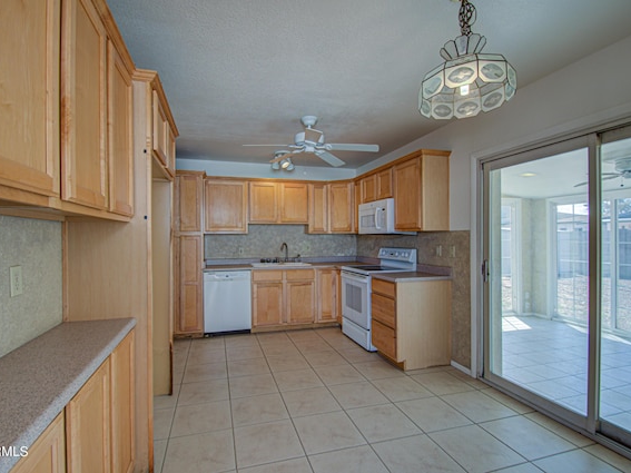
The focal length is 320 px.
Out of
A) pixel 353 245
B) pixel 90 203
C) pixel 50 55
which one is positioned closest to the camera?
pixel 50 55

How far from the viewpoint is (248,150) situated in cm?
439

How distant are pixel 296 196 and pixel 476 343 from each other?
3097 mm

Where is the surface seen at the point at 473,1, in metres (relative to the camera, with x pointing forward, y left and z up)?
(1.66, -0.80, 1.19)

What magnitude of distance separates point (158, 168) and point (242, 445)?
197 cm

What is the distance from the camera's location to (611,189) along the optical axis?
7.22 ft

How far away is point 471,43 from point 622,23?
31.1 inches

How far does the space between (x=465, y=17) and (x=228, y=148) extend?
11.1ft

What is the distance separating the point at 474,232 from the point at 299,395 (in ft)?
7.20

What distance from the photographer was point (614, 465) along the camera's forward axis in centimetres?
194

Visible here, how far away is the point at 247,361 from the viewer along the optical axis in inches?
137

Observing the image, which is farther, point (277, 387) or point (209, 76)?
point (277, 387)

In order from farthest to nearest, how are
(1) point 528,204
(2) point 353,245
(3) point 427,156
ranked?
(2) point 353,245 > (3) point 427,156 > (1) point 528,204

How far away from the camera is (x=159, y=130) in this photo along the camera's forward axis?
2.14 metres

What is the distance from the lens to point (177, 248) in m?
4.19

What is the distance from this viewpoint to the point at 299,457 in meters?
1.96

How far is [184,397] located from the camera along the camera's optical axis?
8.77 feet

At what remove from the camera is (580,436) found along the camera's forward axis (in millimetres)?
2222

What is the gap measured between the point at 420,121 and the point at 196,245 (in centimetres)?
313

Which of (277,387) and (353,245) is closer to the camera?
(277,387)

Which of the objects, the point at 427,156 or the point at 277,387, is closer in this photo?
the point at 277,387

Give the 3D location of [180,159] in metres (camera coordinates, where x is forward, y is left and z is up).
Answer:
(4.77, 2.03, 1.15)

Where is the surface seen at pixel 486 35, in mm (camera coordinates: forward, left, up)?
(1958, -1020, 1203)
